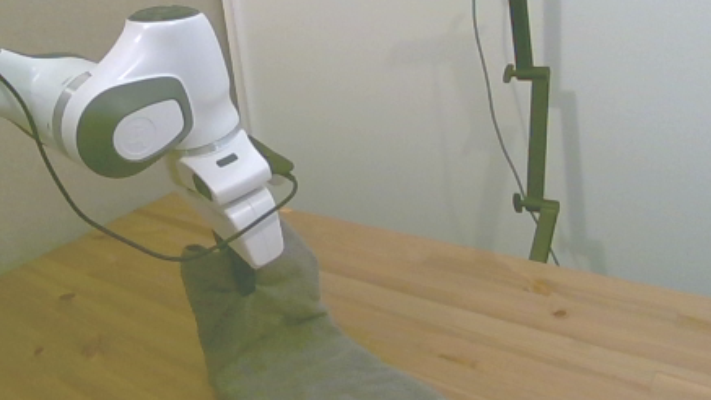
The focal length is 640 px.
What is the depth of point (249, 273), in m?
0.741
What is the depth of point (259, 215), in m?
0.620
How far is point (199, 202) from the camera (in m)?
0.719
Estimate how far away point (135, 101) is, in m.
0.551
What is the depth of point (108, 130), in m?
0.543
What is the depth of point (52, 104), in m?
0.583
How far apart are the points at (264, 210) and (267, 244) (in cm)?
3.5
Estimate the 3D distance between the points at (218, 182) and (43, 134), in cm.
17.3
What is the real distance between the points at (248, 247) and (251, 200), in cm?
4.6
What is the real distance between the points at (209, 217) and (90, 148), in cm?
20.0
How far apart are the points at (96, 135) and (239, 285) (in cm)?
28.9
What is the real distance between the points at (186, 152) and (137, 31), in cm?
12.8
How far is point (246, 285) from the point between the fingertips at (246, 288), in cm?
1.9
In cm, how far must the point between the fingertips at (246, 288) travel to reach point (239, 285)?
2.4
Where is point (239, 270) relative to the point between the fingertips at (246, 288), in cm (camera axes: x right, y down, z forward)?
-0.6, -3.0, -3.4
